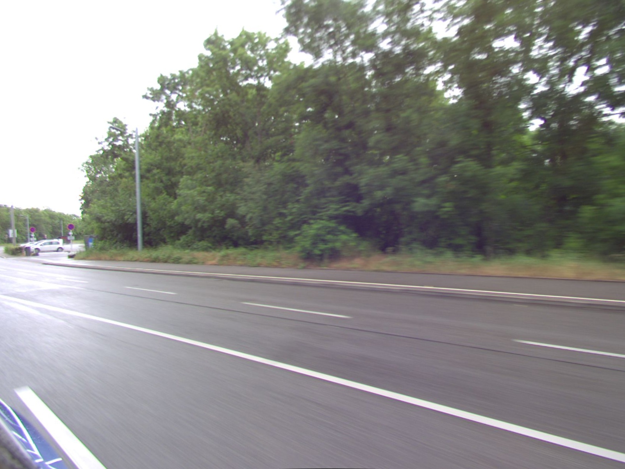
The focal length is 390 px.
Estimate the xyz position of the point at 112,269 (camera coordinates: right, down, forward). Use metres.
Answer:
(-10.94, 1.88, 21.95)

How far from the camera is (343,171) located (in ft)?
55.3

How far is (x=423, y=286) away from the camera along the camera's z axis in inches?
415

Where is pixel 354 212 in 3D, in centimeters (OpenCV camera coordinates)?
(183, -94, 1681)

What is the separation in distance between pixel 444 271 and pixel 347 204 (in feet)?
18.1

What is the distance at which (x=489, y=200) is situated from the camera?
1435 centimetres

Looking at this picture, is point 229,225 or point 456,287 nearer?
point 456,287

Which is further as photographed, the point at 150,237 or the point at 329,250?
the point at 150,237

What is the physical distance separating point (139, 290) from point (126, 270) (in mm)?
9926

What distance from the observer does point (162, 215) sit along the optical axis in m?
26.0

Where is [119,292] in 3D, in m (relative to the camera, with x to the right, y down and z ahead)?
(-5.70, 1.67, 11.87)

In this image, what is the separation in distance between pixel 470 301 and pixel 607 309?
101 inches

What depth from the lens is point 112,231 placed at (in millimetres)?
33728

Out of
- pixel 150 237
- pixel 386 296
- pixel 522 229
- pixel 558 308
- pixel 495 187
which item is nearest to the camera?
pixel 558 308

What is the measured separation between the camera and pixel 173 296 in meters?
10.7

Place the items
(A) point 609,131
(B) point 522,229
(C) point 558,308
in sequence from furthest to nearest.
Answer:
(B) point 522,229 → (A) point 609,131 → (C) point 558,308

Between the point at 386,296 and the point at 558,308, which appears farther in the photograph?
the point at 386,296

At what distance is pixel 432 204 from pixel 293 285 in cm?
576

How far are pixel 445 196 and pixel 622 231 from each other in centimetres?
529

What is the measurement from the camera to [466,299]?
8994 millimetres

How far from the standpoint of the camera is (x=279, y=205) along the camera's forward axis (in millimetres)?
20153

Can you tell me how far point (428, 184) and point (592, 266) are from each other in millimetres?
7088

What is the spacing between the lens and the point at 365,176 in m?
15.5
